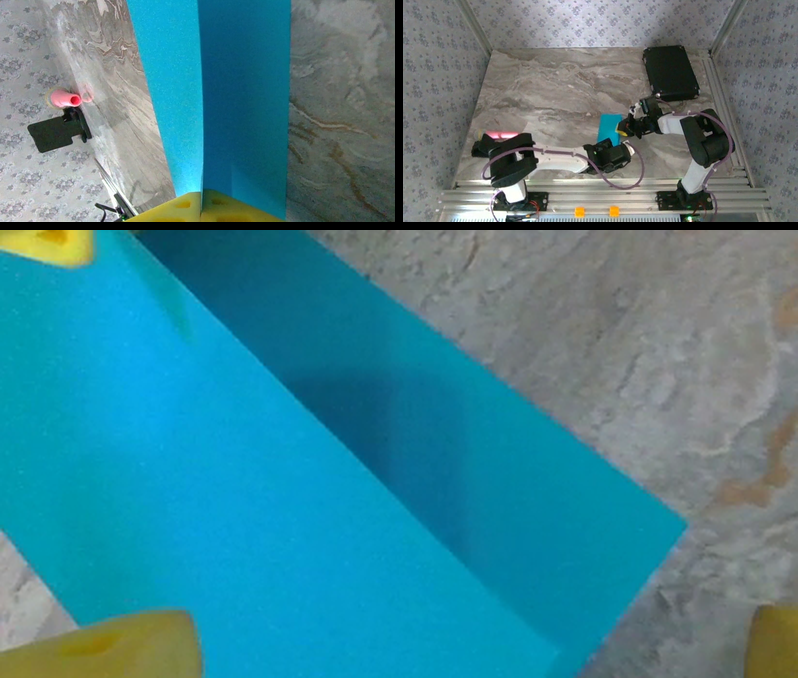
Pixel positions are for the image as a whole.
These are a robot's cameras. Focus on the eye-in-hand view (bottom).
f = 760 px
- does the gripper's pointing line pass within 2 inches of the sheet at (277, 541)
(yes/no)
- Yes.
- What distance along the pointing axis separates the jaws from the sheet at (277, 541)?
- Roughly 2.0 centimeters.
